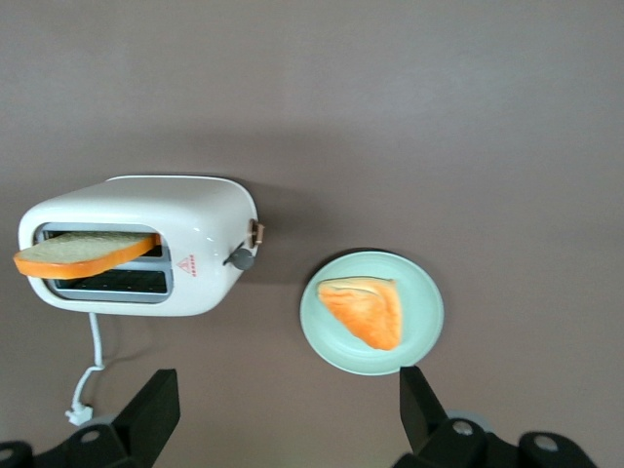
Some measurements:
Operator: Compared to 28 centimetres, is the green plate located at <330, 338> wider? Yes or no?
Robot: No
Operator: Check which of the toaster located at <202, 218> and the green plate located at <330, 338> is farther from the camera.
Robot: The green plate is further away.
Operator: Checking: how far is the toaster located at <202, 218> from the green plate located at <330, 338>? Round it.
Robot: The distance is about 29 centimetres.
